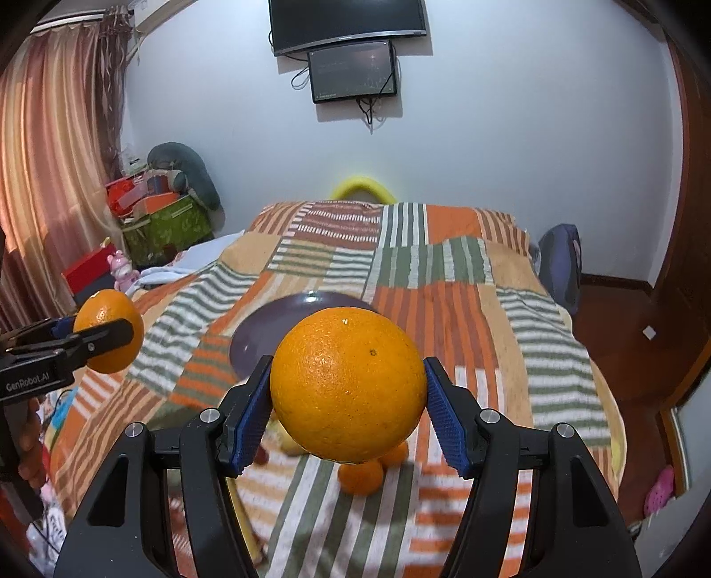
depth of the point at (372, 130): 113.4 cm
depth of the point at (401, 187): 127.0 cm
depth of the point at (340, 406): 8.6 cm
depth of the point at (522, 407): 22.5 cm
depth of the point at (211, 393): 27.4 cm
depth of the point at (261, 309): 37.2 cm
